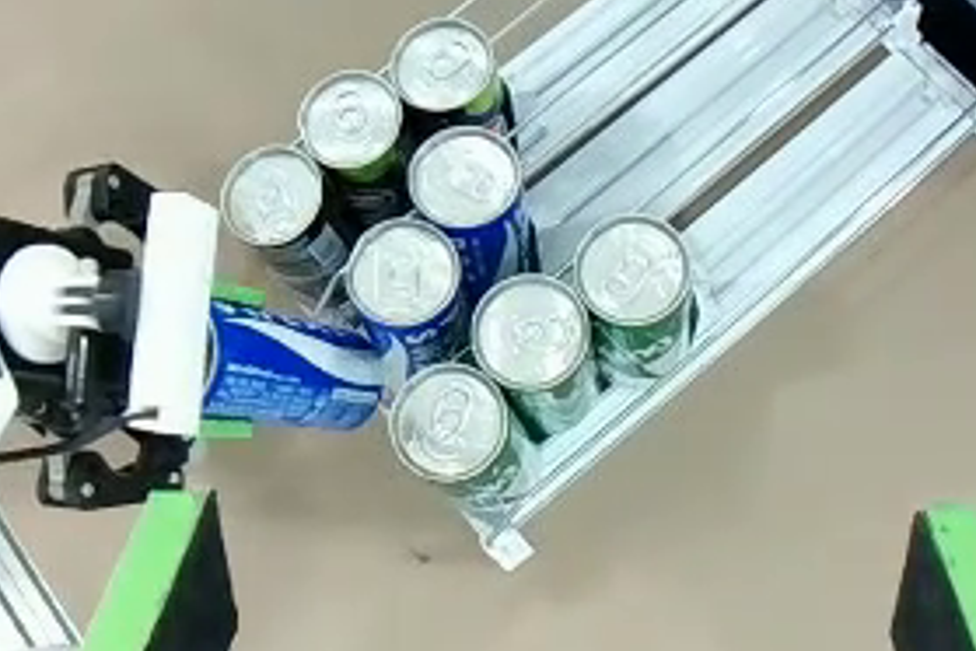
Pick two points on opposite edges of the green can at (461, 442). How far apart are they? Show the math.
Physical size ≈ 4.8 cm
Edge pixels: (424, 479), (504, 400)
Size in the image = sqrt((504 - 424)^2 + (479 - 400)^2) = 112 px
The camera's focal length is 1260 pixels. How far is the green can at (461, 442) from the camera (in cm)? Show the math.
Distance = focal length * physical size / size in the image = 1260 * 4.8 / 112 = 54.0 cm
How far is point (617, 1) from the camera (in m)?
0.755
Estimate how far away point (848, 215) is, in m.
0.689
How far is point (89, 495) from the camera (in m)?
0.456
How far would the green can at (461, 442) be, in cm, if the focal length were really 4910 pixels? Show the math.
Distance = focal length * physical size / size in the image = 4910 * 4.8 / 112 = 210.4 cm
